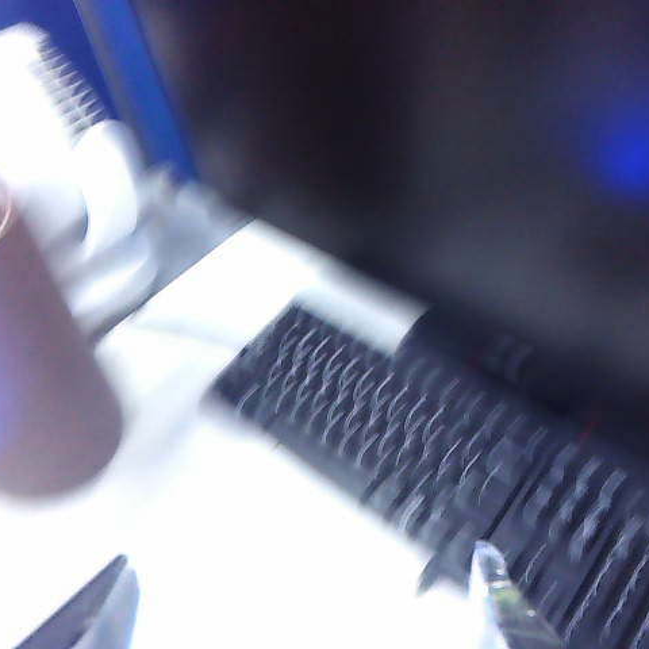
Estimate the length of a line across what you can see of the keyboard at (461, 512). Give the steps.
True size ≈ 17.9 cm
Edges: (421, 585), (526, 397)
Size in the image = √((526 - 421)² + (585 - 397)²) = 215 px
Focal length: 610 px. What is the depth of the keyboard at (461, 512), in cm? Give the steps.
Depth = focal length · true size / size in the image = 610 · 17.9 / 215 = 50.8 cm
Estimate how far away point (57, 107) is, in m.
0.59
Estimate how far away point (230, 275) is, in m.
0.72
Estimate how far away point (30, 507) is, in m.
0.55
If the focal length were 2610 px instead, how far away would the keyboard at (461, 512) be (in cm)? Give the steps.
Depth = focal length · true size / size in the image = 2610 · 17.9 / 215 = 217.3 cm
